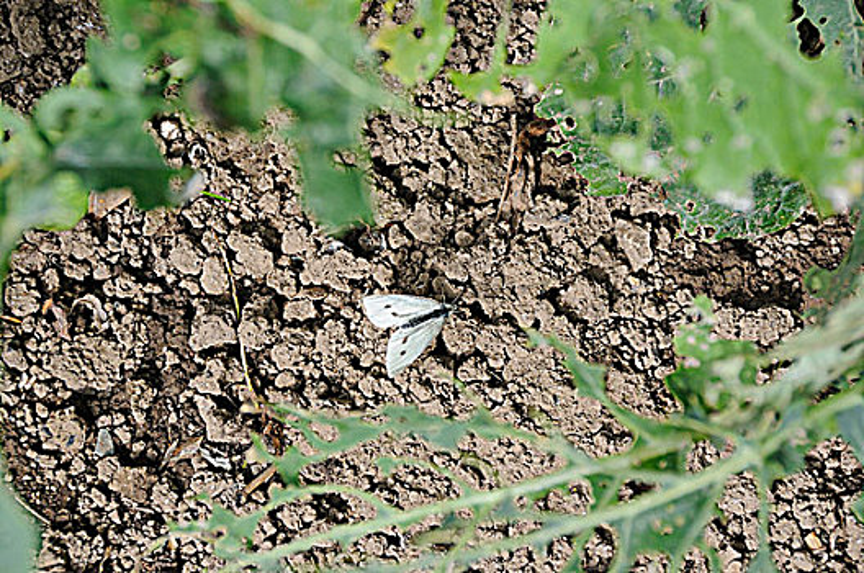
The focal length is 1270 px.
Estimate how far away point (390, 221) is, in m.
0.68
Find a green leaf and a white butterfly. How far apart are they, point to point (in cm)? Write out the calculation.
Green leaf: at (738, 221), depth ≈ 65.0 cm
White butterfly: at (408, 324), depth ≈ 67.1 cm
Difference in the image plane ≈ 17.8 cm
Depth difference = 67.1 - 65.0 = 2.1 cm
Distance = √(difference in the image plane² + depth difference²) = √(17.8² + 2.1²) = 17.9 cm
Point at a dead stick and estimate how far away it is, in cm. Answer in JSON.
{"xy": [238, 318], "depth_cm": 68.1}
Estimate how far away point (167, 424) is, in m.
0.68
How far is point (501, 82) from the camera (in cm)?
68.3
